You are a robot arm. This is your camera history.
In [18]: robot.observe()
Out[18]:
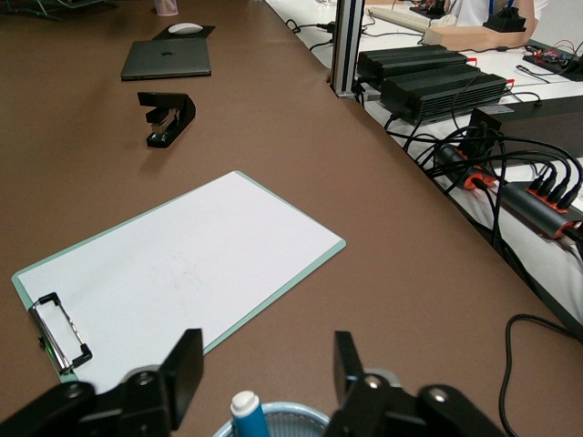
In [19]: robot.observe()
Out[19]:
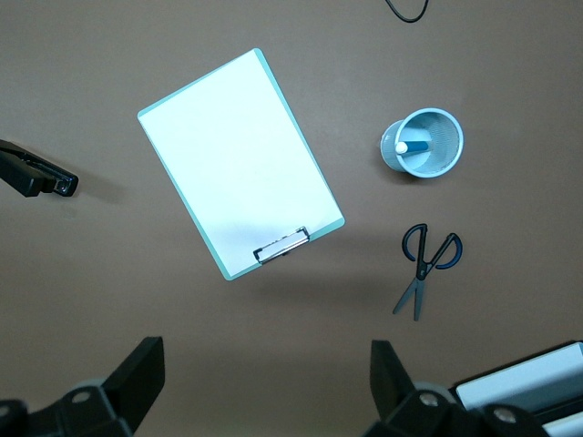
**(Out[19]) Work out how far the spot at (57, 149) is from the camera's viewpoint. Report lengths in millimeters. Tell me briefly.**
Roughly 571 mm.

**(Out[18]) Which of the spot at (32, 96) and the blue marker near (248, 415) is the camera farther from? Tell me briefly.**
My answer is the spot at (32, 96).

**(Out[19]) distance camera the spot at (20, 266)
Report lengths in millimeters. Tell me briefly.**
I'd estimate 601 mm.

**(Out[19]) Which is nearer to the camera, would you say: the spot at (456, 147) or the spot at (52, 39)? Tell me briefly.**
Looks like the spot at (456, 147).

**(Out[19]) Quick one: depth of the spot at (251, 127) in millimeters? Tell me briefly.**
Its depth is about 557 mm.

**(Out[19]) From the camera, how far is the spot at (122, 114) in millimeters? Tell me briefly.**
It's roughly 561 mm from the lens.

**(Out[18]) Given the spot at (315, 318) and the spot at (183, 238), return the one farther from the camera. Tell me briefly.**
Looks like the spot at (183, 238).

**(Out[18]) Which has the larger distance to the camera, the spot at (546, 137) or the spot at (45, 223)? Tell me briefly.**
I think the spot at (546, 137).

